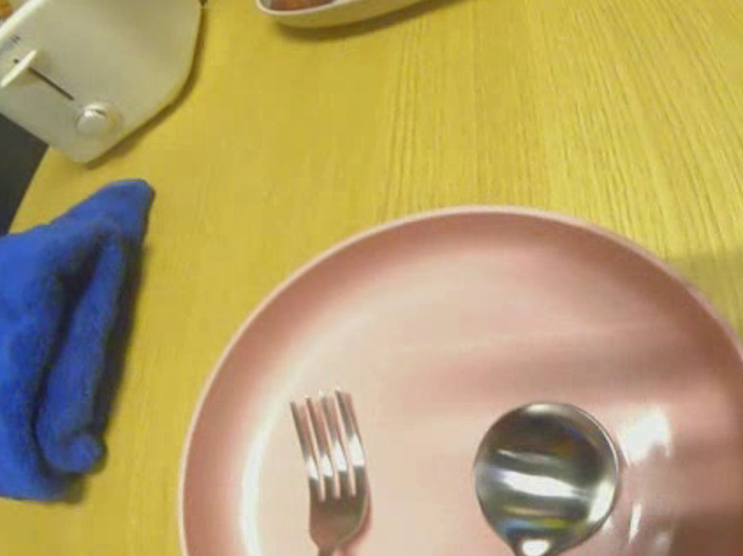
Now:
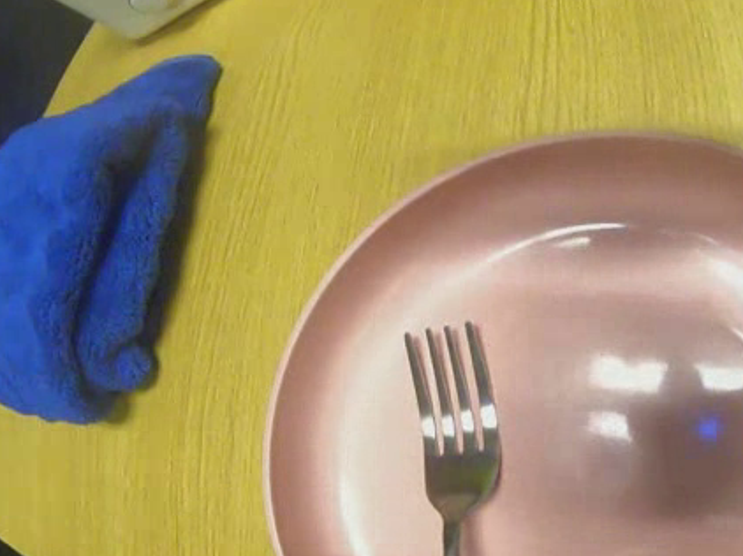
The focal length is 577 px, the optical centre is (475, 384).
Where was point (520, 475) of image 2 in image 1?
[385, 520]
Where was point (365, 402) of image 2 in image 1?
[260, 465]
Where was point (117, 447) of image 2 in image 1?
[74, 523]
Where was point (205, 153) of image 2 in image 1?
[140, 268]
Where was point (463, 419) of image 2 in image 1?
[339, 473]
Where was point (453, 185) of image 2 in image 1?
[314, 276]
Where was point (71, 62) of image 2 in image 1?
[30, 185]
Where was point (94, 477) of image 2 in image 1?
[55, 549]
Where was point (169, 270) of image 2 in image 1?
[114, 367]
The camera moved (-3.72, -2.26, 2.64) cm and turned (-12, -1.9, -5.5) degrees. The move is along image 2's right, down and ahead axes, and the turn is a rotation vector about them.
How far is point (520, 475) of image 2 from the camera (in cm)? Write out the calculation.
In image 1: (385, 520)
Lens distortion: too large to triangulate
Estimated depth ≈ 16.3 cm
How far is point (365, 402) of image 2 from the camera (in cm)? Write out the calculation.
In image 1: (260, 465)
Lens distortion: too large to triangulate
Estimated depth ≈ 17.5 cm
